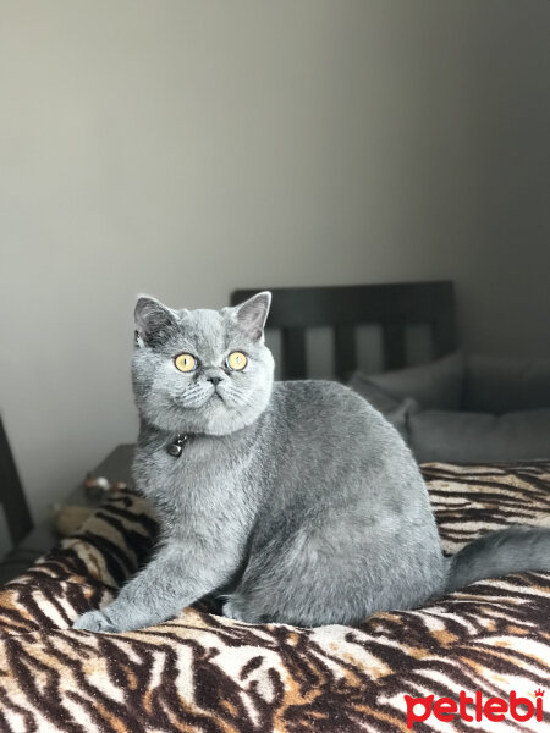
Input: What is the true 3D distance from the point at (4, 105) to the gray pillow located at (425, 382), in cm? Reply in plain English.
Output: Between the point at (4, 105) and the gray pillow located at (425, 382), the distance is 153.8 cm.
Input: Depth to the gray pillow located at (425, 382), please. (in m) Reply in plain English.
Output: From the viewpoint of this photo, the gray pillow located at (425, 382) is 3.377 m away.
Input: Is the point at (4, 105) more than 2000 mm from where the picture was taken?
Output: Yes
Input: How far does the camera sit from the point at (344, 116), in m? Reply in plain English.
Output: Looking through the camera, the point at (344, 116) is about 3.223 m away.
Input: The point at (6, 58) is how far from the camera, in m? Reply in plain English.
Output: The point at (6, 58) is at a depth of 3.523 m.
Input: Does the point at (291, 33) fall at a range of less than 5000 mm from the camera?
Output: Yes
